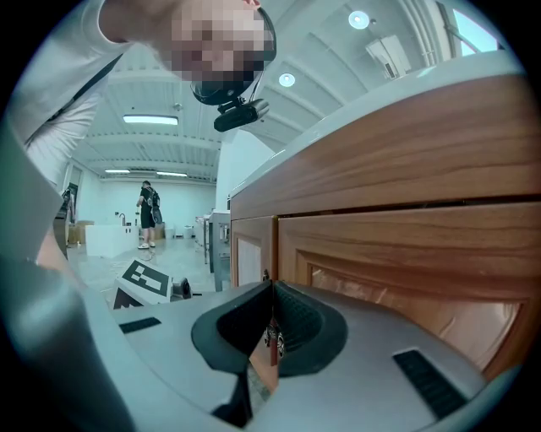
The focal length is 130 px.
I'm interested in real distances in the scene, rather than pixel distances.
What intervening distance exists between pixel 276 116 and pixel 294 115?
3.276 ft

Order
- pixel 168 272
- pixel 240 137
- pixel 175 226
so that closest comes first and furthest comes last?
pixel 168 272 < pixel 240 137 < pixel 175 226

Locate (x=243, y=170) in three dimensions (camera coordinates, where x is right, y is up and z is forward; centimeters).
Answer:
(-97.3, 159.3, 397.1)

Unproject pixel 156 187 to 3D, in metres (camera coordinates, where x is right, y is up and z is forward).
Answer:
(-5.387, 1.433, 4.608)

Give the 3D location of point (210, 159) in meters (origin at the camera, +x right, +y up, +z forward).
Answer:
(-2.406, 2.231, 4.306)

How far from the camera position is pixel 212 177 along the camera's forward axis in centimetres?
545.0

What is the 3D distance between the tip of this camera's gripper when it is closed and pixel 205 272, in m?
2.055

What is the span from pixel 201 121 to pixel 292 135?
270.80 inches

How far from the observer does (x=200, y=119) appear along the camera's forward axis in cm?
227.0

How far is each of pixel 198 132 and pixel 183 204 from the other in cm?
373.2

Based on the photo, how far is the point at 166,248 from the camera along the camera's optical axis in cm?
291.2

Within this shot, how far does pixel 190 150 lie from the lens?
3530mm

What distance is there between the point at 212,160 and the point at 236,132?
2.352m

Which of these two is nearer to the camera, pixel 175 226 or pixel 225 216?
pixel 225 216

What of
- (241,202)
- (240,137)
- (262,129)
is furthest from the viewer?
(262,129)

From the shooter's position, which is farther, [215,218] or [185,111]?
[185,111]

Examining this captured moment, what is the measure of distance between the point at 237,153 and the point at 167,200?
407.1cm

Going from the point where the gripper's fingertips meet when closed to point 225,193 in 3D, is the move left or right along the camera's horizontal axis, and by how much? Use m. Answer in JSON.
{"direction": "left", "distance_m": 1.207}

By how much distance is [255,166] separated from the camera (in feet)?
13.911

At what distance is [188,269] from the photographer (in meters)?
1.727

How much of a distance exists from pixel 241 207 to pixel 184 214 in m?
6.401

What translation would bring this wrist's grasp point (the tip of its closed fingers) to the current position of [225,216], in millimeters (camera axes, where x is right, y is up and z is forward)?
(-431, 73, 1010)

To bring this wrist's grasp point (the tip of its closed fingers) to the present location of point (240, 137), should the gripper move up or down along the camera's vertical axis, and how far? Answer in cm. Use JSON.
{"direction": "up", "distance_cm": 290.7}

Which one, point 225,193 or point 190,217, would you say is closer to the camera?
point 225,193

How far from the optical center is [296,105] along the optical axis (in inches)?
207.69

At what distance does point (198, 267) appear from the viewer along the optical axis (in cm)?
185.6

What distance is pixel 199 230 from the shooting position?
284.2 cm
